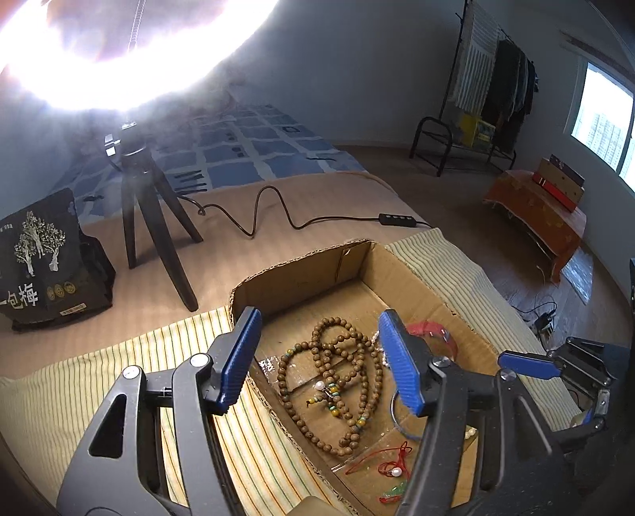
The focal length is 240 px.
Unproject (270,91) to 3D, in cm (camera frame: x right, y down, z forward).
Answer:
(-28.8, -96.2, 123.4)

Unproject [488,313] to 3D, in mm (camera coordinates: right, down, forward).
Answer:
(242, 89, 277)

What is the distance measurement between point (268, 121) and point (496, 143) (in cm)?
211.6

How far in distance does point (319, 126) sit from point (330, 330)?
160.8cm

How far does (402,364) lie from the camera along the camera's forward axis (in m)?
0.082

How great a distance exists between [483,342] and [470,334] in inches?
0.66

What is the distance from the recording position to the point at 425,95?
63.73 inches

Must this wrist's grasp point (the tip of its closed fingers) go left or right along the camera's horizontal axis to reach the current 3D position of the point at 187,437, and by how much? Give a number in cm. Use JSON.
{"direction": "left", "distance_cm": 3.2}

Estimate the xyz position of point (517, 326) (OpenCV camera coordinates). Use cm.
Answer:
(30.3, 11.6, 26.6)

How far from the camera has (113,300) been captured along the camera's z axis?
8.72 inches

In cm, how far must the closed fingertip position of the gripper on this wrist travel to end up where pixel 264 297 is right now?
10.2

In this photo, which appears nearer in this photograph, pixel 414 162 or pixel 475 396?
pixel 475 396

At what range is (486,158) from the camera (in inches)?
88.65

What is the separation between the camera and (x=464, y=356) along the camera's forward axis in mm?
193

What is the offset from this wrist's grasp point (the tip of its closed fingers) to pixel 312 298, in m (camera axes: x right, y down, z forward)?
(-0.006, 0.017, 0.132)

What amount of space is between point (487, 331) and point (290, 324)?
10.13 inches

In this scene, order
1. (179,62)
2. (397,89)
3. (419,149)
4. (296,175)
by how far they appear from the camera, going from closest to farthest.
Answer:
1. (179,62)
2. (296,175)
3. (397,89)
4. (419,149)

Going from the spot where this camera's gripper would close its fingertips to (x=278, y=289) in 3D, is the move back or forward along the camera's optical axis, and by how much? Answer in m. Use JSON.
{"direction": "forward", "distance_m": 0.095}

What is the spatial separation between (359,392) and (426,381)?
15.0 centimetres

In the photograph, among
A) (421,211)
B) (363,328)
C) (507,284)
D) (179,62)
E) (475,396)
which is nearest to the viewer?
(475,396)

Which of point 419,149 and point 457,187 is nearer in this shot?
point 457,187

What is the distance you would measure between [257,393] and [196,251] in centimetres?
23.5

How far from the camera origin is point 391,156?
1.682m

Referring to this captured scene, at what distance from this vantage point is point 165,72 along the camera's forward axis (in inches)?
5.01

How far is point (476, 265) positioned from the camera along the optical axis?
351 mm

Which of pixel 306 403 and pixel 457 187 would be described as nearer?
pixel 306 403

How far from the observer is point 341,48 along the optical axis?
1173 millimetres
